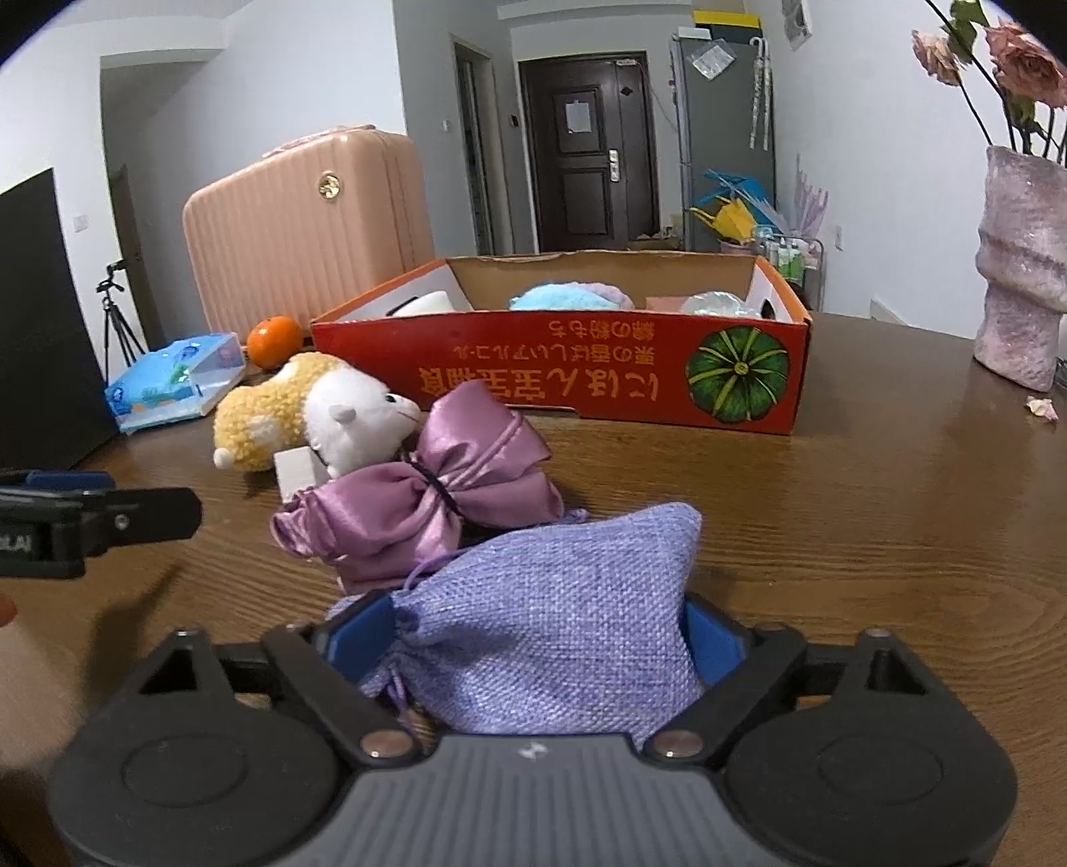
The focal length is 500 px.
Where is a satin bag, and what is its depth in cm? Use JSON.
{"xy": [427, 507], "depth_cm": 18.6}
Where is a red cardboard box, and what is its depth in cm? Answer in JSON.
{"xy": [601, 381], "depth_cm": 28.4}
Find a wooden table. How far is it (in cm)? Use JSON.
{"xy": [867, 534], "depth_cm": 19.5}
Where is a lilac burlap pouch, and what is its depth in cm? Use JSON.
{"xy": [554, 614], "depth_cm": 12.3}
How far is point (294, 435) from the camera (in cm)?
28.1
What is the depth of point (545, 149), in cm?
388.4
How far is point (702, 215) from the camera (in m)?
2.299
